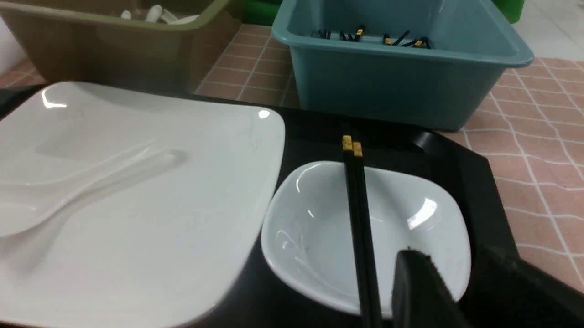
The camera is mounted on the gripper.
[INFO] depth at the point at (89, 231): 29.4 cm.
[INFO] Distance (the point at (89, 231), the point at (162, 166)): 8.0 cm.
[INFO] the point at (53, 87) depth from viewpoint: 38.4 cm.
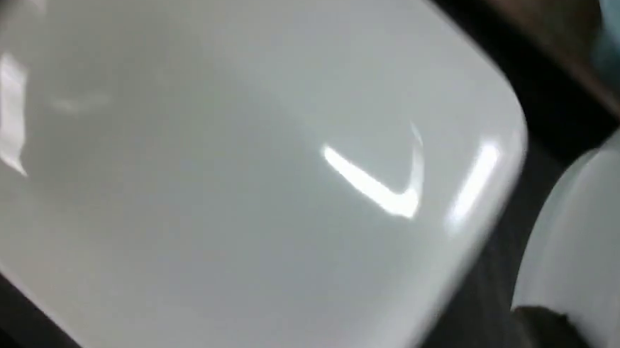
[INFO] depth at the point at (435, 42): 36.3 cm.
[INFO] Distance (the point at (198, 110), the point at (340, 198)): 9.3 cm.
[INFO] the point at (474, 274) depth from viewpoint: 34.5 cm.
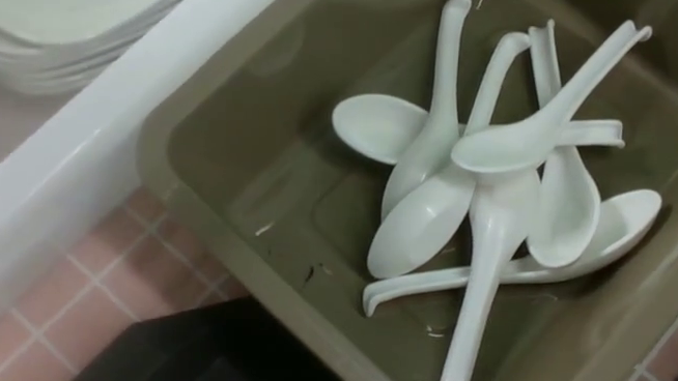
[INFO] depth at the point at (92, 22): 46.3 cm.
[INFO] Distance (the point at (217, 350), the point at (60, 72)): 16.3 cm.
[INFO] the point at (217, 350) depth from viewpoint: 45.5 cm.
